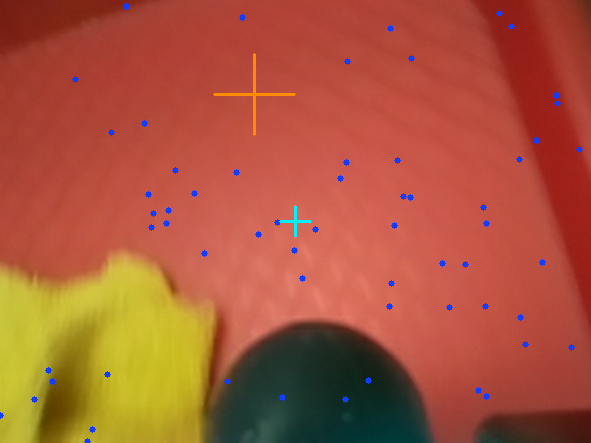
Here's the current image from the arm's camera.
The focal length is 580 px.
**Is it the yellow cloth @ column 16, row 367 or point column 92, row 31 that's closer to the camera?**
The nearer one is the yellow cloth @ column 16, row 367.

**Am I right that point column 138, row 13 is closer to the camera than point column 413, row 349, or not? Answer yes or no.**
No.

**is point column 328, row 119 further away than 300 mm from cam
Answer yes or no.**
No.

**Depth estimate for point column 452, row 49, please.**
Looks like 148 mm.

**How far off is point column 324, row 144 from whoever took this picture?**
It's about 145 mm away.

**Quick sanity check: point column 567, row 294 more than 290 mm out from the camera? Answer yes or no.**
No.

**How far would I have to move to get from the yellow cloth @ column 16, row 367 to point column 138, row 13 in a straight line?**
Around 95 mm, point to point.

